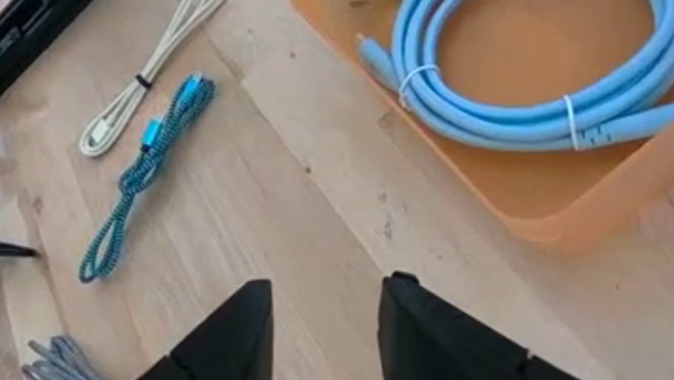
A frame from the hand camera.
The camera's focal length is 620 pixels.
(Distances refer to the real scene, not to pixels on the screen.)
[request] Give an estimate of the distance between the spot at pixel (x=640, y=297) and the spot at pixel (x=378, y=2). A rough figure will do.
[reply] Roughly 20 centimeters.
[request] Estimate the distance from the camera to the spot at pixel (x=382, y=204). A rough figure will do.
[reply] Roughly 32 centimeters.
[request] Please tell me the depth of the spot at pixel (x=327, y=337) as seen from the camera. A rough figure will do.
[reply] Roughly 30 centimeters.
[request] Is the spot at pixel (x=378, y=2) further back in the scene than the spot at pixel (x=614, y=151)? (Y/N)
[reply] Y.
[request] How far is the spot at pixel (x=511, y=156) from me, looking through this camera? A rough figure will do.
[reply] Roughly 30 centimeters.
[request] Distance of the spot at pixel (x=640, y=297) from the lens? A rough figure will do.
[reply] Roughly 25 centimeters.
